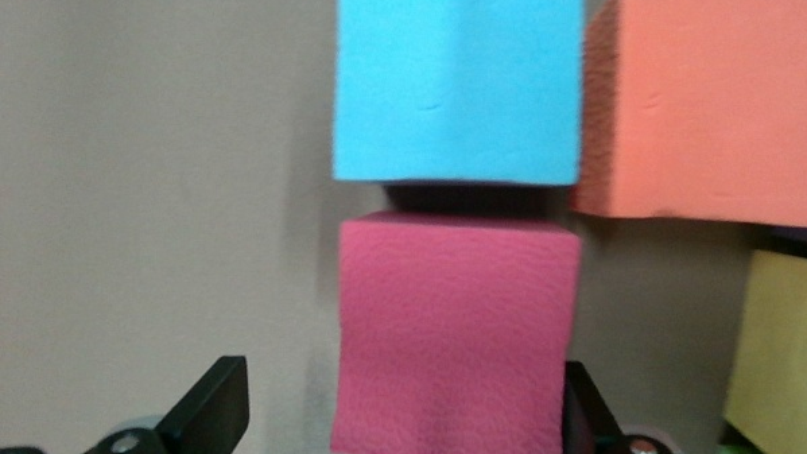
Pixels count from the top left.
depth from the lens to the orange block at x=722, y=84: 0.123 meters.
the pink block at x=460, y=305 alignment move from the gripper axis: Right: 0.016 meters / up: 0.038 meters.
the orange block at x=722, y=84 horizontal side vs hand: Right.
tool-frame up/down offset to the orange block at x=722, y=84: Up: 0.091 meters.
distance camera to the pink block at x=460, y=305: 0.126 meters.
